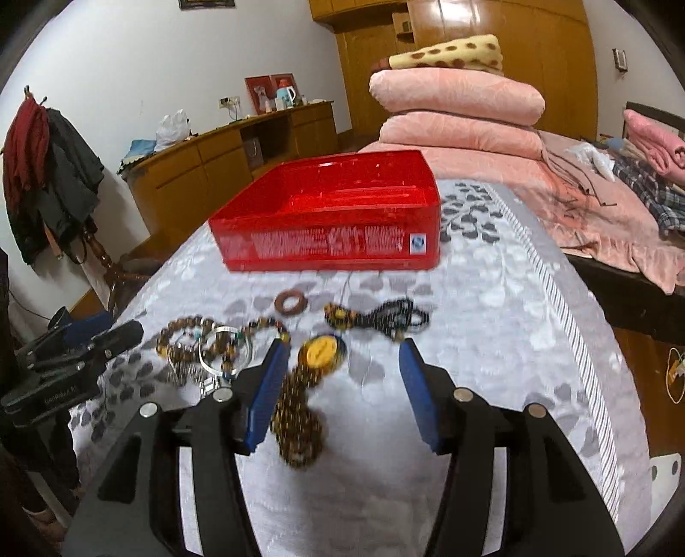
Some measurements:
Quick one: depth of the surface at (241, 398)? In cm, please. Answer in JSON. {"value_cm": 7.5}
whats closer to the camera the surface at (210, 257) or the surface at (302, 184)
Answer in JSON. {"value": "surface at (210, 257)"}
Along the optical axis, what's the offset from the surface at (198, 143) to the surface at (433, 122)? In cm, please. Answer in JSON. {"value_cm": -55.7}
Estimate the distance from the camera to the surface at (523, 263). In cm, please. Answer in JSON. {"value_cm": 22.8}
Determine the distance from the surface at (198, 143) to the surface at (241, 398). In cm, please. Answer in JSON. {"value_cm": 178.7}
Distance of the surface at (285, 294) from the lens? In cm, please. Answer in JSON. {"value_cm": 24.0}
